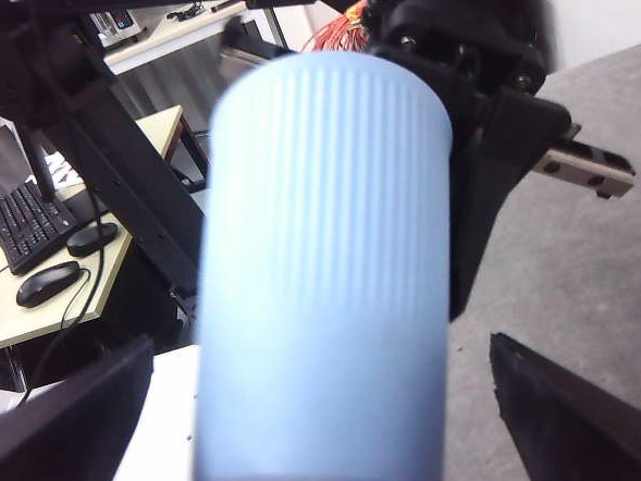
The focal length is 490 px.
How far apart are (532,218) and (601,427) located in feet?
1.795

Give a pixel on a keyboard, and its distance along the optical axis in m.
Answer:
(28, 227), 1.127 m

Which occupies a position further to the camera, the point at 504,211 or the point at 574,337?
the point at 504,211

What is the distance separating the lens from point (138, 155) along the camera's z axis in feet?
1.439

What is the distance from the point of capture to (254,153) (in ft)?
0.365

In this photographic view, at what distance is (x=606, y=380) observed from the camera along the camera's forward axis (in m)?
0.414

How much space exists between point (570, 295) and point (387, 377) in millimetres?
456

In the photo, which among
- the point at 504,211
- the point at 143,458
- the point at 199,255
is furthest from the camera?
the point at 504,211

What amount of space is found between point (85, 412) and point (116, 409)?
1.2 centimetres

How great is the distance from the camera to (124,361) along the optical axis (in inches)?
4.28

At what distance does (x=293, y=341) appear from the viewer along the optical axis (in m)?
0.095

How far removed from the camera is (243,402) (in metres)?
0.095

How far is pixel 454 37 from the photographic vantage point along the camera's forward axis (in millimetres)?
171

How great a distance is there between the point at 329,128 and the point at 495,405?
0.395 m

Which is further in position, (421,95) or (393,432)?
(421,95)

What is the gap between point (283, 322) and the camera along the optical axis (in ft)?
0.318

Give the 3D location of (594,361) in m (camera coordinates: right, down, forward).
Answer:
(0.237, 0.105, 0.429)

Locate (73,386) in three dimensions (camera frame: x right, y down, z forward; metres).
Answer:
(-0.049, 0.029, 0.098)
